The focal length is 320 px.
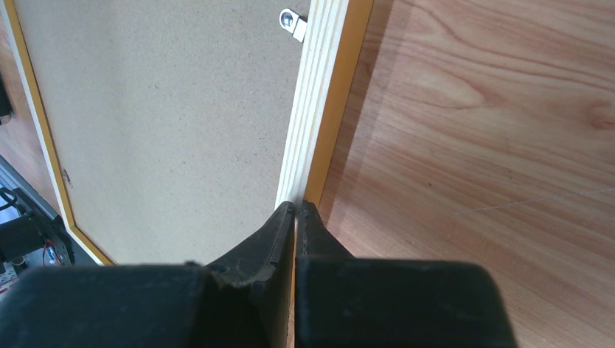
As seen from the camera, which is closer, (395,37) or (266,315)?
(266,315)

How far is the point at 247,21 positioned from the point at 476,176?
12.1 cm

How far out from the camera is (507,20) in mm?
96

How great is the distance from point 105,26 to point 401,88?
0.719ft

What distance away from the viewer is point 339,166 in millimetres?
151

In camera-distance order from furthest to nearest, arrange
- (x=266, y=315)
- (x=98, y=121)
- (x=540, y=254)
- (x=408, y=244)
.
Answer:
(x=98, y=121) > (x=408, y=244) > (x=540, y=254) > (x=266, y=315)

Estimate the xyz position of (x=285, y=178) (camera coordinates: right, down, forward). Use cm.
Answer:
(-1.1, 0.2, 15.3)

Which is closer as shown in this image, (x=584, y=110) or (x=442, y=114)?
(x=584, y=110)

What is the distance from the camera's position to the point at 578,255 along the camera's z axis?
0.108 metres

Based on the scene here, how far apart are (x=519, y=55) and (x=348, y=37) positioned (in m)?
0.057

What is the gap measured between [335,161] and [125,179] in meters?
0.234

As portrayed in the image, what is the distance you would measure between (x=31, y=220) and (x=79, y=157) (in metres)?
0.296

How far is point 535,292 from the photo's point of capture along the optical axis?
0.393 feet

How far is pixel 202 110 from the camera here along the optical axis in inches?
7.56

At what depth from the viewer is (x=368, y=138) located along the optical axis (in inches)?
5.40

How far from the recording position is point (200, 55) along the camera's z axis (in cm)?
17.5

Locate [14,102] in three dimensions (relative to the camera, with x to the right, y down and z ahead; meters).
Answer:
(-0.386, -0.094, 0.411)

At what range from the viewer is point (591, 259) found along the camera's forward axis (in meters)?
0.106

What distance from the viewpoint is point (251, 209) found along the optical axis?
0.199 meters

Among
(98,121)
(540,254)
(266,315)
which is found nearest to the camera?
(266,315)

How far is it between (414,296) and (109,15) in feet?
0.866

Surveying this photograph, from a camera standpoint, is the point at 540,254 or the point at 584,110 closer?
the point at 584,110

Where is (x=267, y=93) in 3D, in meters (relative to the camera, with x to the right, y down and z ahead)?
(-0.020, -0.040, 0.157)
